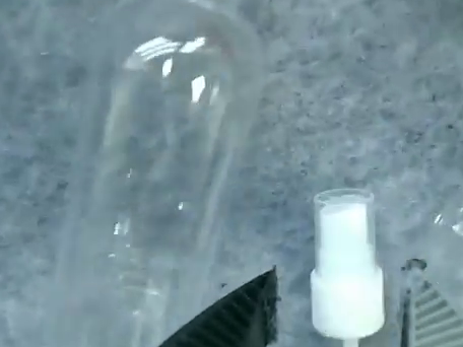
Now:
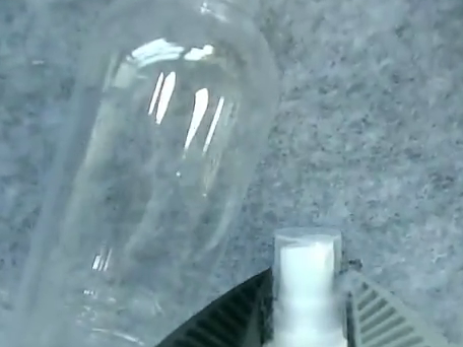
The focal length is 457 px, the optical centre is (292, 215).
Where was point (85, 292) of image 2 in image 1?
[110, 255]
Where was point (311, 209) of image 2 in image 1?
[300, 169]
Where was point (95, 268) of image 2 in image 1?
[116, 234]
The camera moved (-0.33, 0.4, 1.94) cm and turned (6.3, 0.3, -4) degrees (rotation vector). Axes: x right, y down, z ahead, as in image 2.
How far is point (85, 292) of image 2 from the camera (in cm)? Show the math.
Match in image 1: (110, 255)
Lens distortion: small
Without the rotation = (110, 255) rotated by (-6.3, -0.3, 4) degrees = (100, 293)
Shift in x = 100 − 85 = 15 px
Pixels from centre = 100 − 292 = -192 px
Depth = (focal length × move right − pixels from centre × move ahead) / shift = (457 × (-0.33) − (-192) × 1.94) / 15 = (-150.81 − (-372.48)) / 15 = 221.67 / 15 = 14.8 cm
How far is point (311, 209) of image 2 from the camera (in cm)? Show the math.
Match in image 1: (300, 169)
Lens distortion: small
Without the rotation = (300, 169) rotated by (-6.3, -0.3, 4) degrees = (299, 220)
Shift in x = 299 − 311 = -12 px
Pixels from centre = 299 − 292 = 7 px
Depth = (focal length × move right − pixels from centre × move ahead) / shift = (457 × (-0.33) − 7 × 1.94) / (-12) = (-150.81 − 13.58) / (-12) = -164.39 / (-12) = 13.7 cm
